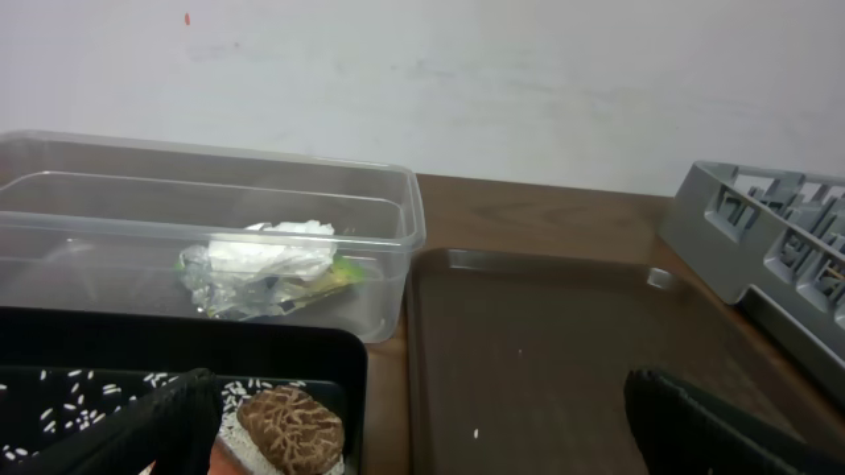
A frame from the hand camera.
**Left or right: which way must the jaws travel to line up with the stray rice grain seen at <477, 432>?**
right

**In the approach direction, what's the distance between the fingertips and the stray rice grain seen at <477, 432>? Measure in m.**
0.121

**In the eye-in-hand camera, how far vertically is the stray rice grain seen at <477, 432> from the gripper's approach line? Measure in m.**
0.160 down

